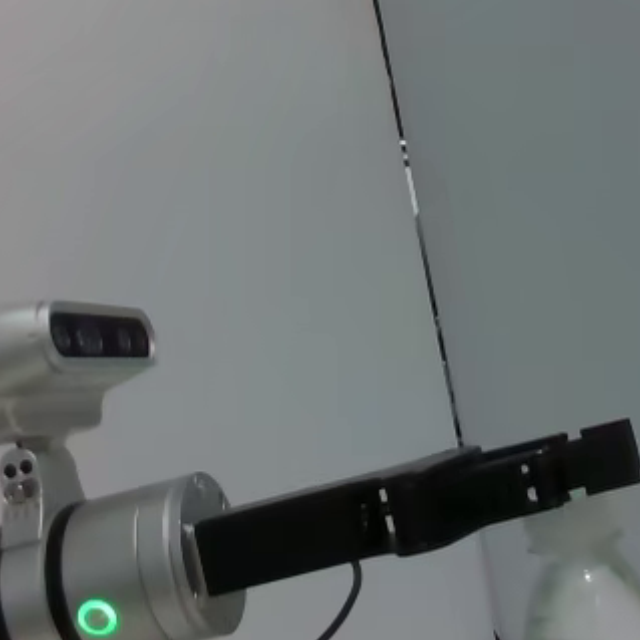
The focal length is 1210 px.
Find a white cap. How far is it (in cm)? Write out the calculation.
Position in the image: (586, 524)
Endpoints: (531, 540), (615, 512)
Apparent span = sqrt((615 - 531)**2 + (540 - 512)**2) = 89 px
Physical span ~ 3.0 cm
Depth = focal length * physical span / apparent span = 1210 * 3.0 / 89 = 40.8 cm
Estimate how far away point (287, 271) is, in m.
0.91
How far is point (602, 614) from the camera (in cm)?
40.5
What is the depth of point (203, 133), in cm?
89.3
